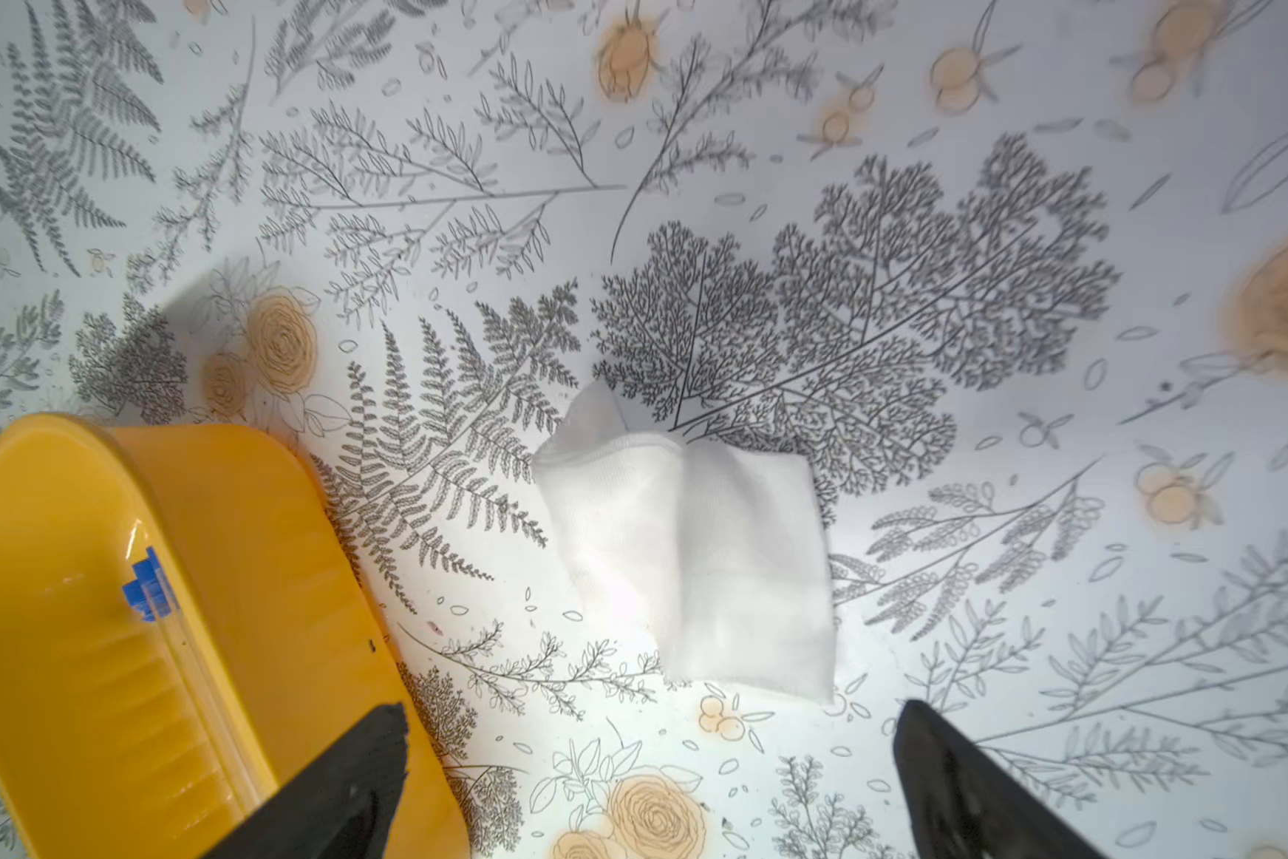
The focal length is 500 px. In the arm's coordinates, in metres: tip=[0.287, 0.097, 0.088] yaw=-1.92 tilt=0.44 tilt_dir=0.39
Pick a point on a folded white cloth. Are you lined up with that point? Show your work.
Folded white cloth: at (686, 560)
Going straight down, the gripper lands at: (714, 576)
Error right in the image ≈ -0.010 m
Error up in the image ≈ 0.004 m
Image right, in the arm's axes = (cos(yaw), sin(yaw)) = (cos(-1.92), sin(-1.92)) = (-0.342, -0.940)
Image up, in the arm's axes = (-sin(yaw), cos(yaw)) = (0.940, -0.342)
Move = error right × image right + error up × image up = -0.010 × (-0.342, -0.940) + 0.004 × (0.940, -0.342) = (0.007, 0.008) m
Goal = tip + move = (0.287, 0.097) + (0.007, 0.008) = (0.294, 0.105) m
Distance to move = √(0.007² + 0.008²) = 0.011 m
Lined up (within 0.02 m)? 0.011 < 0.02, so yes
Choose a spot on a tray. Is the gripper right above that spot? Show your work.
Tray: at (250, 538)
Going straight down, the gripper lands at: (714, 576)
Error right in the image ≈ -0.154 m
Error up in the image ≈ 0.009 m
Image right, in the arm's axes = (cos(yaw), sin(yaw)) = (cos(-1.92), sin(-1.92)) = (-0.342, -0.940)
Image up, in the arm's axes = (-sin(yaw), cos(yaw)) = (0.940, -0.342)
Move = error right × image right + error up × image up = -0.154 × (-0.342, -0.940) + 0.009 × (0.940, -0.342) = (0.061, 0.142) m
Goal = tip + move = (0.287, 0.097) + (0.061, 0.142) = (0.348, 0.239) m
Distance to move = √(0.061² + 0.142²) = 0.155 m
Lined up (within 0.02 m)? 0.155 ≥ 0.02, so no
